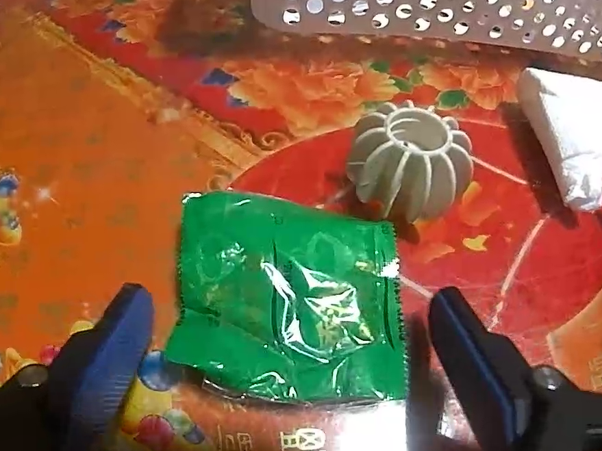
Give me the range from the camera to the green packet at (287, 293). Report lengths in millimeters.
About 116 millimeters.

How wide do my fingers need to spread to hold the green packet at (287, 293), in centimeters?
Probably around 6.7 centimeters.

